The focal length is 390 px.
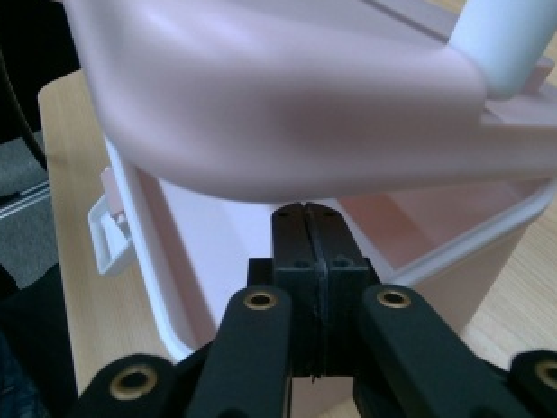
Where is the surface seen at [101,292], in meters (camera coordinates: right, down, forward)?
(-0.137, 0.065, 0.301)

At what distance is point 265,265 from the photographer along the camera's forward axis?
0.295ft

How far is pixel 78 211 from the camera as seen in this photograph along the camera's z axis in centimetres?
36.3

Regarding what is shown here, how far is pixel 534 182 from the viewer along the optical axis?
147mm

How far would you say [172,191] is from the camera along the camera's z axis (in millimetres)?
208

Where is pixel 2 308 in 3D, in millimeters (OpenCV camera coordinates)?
(-273, 99, 380)

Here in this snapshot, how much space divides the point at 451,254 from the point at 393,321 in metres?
0.077

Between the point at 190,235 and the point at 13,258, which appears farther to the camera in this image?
the point at 13,258

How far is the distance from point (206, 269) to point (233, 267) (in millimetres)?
13

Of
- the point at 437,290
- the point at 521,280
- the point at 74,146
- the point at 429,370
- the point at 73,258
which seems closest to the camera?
the point at 429,370

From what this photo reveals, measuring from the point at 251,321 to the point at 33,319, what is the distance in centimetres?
39.1

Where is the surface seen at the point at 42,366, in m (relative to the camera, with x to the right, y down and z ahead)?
(-0.203, 0.136, 0.332)

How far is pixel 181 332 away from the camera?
0.137 m

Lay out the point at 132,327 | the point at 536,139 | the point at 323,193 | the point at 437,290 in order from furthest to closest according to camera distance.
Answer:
the point at 132,327 → the point at 437,290 → the point at 536,139 → the point at 323,193

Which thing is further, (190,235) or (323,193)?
(190,235)

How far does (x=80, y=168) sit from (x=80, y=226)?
81 millimetres

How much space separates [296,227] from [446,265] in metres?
0.065

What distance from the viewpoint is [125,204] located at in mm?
170

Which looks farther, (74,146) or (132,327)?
(74,146)

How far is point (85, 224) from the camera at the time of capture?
0.351 metres

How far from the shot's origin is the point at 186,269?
0.586ft

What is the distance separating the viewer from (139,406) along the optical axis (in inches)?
1.98

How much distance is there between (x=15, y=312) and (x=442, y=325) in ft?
1.410
